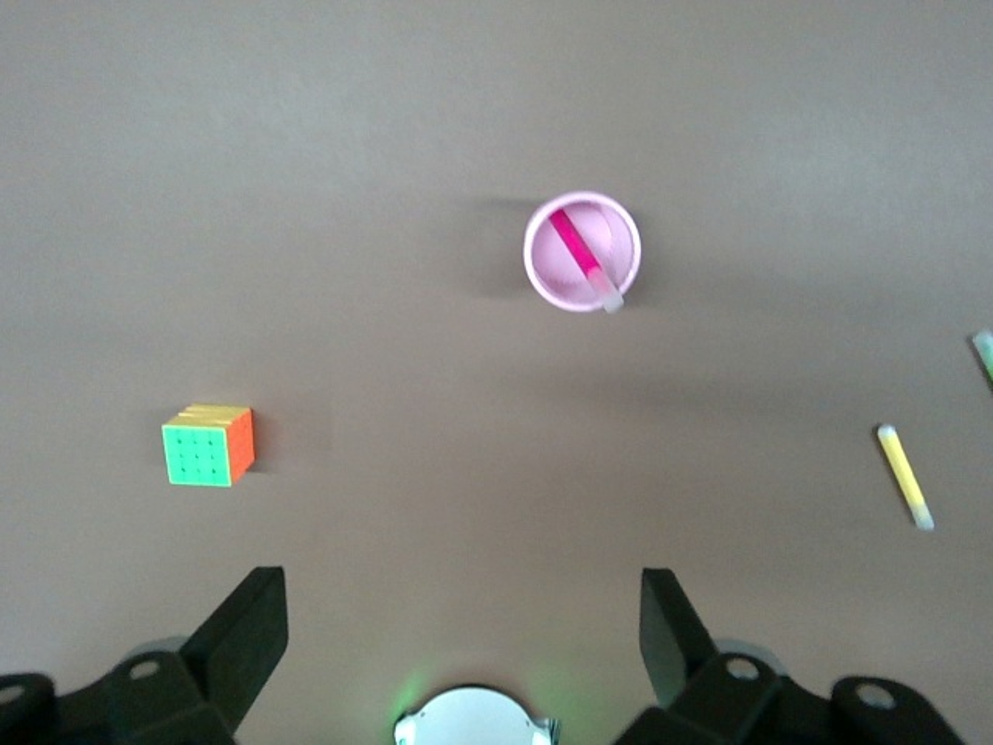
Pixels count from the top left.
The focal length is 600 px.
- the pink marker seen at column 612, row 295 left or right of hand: right
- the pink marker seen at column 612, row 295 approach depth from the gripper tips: 31.0 cm
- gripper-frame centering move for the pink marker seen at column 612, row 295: 9.5 cm to the right, 10.0 cm up
